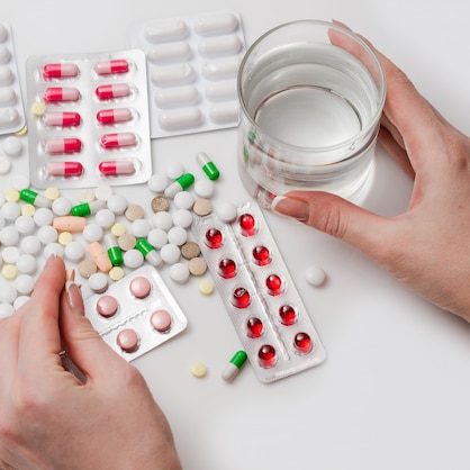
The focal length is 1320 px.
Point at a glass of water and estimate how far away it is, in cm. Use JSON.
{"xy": [308, 110], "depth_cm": 69.5}
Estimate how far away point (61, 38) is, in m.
0.743
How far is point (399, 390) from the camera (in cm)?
68.1
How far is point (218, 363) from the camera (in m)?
0.687
